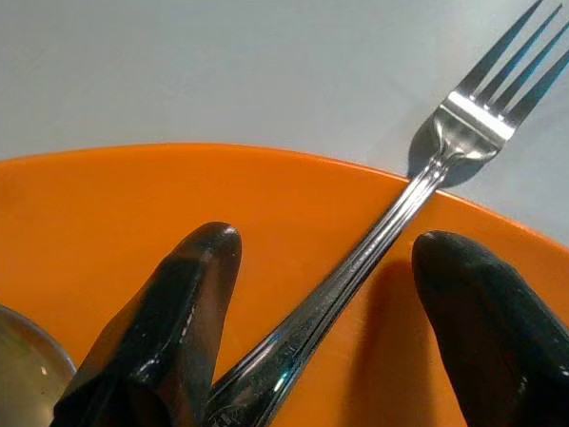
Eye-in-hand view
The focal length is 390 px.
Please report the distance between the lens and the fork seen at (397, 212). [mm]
108 mm.
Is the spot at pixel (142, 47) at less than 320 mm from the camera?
Yes.
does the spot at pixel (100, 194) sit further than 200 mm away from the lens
No.
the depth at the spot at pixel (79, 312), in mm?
100 mm.
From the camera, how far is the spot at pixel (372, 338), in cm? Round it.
10 cm.
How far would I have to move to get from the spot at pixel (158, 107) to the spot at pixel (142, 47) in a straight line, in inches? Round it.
1 in.
